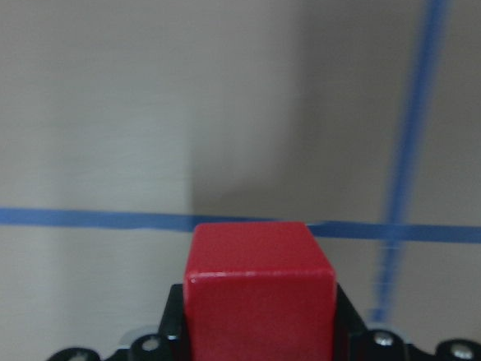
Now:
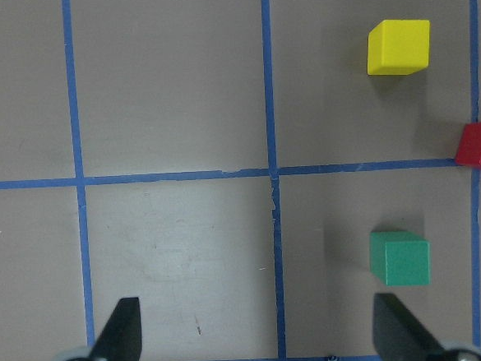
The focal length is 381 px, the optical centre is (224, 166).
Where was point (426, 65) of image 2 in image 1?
out of view
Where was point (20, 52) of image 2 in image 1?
out of view
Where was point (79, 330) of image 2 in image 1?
out of view
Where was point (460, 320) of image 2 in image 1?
out of view
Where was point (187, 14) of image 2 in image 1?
out of view
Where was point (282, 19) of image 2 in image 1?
out of view
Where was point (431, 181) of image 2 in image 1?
out of view
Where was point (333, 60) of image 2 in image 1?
out of view
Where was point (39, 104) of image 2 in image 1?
out of view
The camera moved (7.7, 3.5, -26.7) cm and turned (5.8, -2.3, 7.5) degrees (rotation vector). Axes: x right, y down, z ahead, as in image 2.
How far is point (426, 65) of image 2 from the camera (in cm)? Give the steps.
Match in image 1: out of view, so can't triangulate
Depth by eye ≈ 40.3 cm
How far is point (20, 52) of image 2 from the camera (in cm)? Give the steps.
Match in image 1: out of view, so can't triangulate
Depth by eye ≈ 46.6 cm
